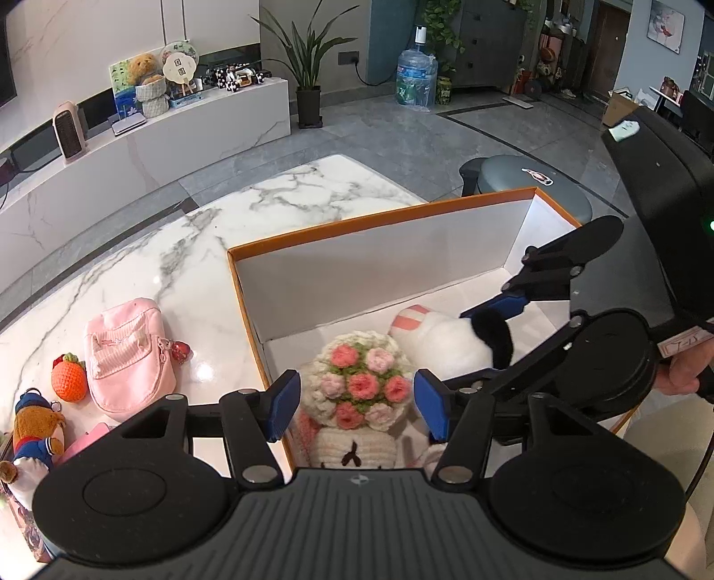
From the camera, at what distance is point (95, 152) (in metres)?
0.87

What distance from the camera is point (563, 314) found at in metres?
0.30

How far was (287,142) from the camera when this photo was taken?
4.753 feet

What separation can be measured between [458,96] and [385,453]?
108.51 inches

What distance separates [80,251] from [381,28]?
6.902 ft

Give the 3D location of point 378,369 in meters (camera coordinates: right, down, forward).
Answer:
(0.010, 0.041, 0.190)

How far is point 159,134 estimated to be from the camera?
1036mm

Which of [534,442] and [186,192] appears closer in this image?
[534,442]

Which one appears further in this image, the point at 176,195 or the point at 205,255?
the point at 176,195

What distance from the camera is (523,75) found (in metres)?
2.53

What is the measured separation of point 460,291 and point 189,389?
280 mm

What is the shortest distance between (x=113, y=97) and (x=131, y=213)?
0.59 m

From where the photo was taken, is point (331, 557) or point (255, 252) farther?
point (255, 252)

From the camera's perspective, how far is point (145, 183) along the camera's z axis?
1121 mm

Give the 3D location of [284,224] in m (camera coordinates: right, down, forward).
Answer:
(-0.095, -0.092, 0.403)

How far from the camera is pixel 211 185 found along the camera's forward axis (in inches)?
47.28

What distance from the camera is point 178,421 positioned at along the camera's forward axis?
76 mm

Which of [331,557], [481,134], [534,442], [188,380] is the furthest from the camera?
[481,134]

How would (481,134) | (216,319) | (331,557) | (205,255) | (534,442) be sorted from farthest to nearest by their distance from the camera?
(481,134), (205,255), (216,319), (534,442), (331,557)

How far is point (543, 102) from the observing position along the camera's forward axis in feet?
8.68

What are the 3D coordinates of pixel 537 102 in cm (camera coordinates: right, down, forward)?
(178.1, -197.1, 257.6)

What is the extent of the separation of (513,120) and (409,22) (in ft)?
3.38

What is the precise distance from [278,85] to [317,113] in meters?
0.31
